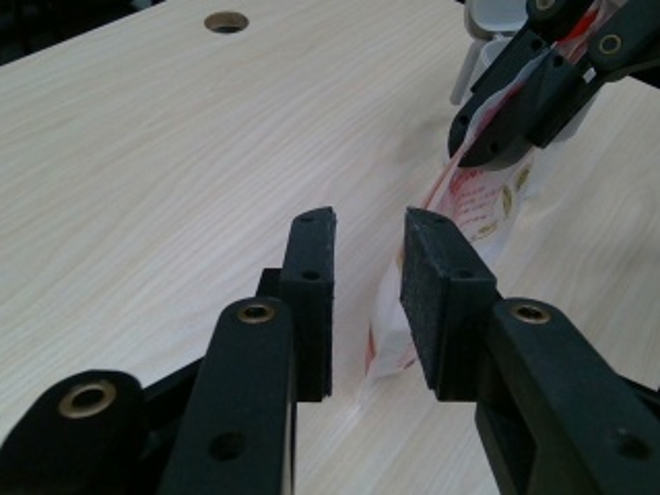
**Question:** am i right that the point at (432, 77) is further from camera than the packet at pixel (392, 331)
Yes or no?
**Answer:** yes

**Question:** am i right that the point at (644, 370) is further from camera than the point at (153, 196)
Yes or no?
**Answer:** no

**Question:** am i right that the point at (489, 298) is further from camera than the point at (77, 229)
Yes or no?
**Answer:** no

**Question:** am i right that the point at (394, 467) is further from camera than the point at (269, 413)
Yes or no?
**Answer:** yes

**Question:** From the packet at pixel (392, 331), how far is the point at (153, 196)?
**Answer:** Roughly 229 mm.

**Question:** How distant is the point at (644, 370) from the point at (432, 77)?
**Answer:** Approximately 331 mm.

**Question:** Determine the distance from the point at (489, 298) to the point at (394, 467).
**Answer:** Roughly 200 mm.

